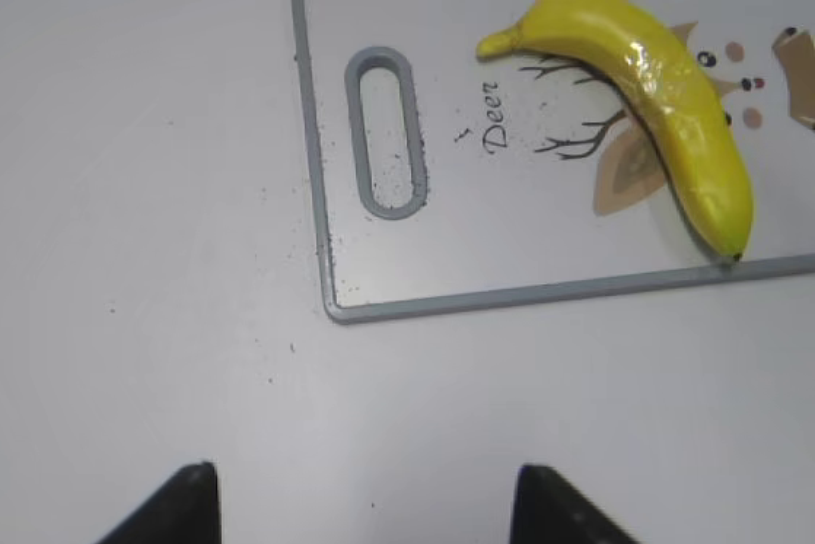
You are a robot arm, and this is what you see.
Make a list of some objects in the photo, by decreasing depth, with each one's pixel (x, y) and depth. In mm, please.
1. white cutting board: [524, 193], 409 mm
2. yellow banana: [655, 72], 385 mm

